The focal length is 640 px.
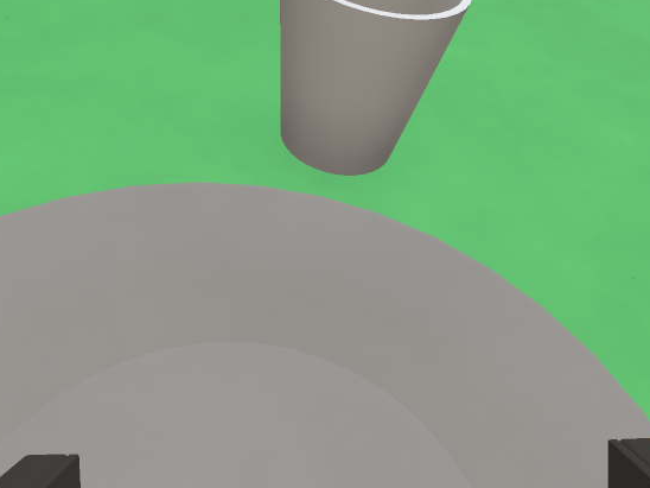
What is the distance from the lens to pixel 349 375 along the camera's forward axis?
0.192 metres

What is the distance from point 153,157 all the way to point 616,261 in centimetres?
19.1

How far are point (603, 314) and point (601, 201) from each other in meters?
0.071

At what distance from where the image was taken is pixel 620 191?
0.294 m

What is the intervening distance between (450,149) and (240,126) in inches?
3.77

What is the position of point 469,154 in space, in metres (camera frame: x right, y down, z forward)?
(0.066, -0.041, 0.291)

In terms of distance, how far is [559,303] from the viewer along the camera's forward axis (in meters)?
0.236

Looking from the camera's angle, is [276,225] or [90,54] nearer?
[276,225]

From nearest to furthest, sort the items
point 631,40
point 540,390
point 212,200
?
point 540,390, point 212,200, point 631,40

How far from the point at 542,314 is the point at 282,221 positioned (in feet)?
0.289

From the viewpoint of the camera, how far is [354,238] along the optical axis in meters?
0.212

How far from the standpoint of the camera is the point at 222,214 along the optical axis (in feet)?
0.681

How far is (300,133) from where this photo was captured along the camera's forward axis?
0.254 meters

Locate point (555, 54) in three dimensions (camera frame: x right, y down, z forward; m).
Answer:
(0.140, -0.116, 0.382)

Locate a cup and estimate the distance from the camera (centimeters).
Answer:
(359, 50), 21.4 centimeters

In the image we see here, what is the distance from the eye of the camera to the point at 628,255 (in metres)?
0.262

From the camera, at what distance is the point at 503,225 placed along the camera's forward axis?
0.261 m

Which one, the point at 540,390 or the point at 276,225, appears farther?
the point at 276,225
